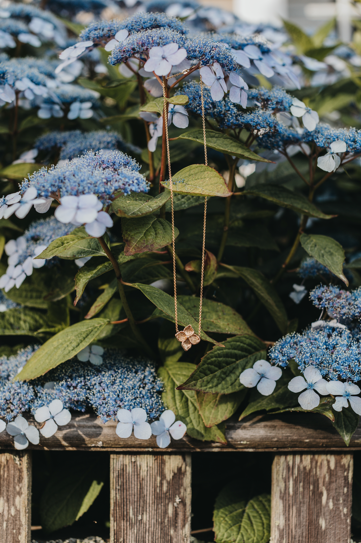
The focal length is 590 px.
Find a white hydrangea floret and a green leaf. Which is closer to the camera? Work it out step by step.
White hydrangea floret: pixel (261, 377), depth ≈ 49.6 cm
Green leaf: pixel (169, 308), depth ≈ 44.2 cm
Compare the depths: 44.2 < 49.6
Closer to the camera: green leaf
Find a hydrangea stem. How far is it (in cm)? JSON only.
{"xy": [125, 300], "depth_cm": 48.6}
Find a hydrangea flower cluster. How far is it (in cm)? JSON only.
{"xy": [82, 142], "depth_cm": 58.6}
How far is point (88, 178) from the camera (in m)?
0.405
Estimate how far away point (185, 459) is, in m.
0.498
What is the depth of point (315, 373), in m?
0.468
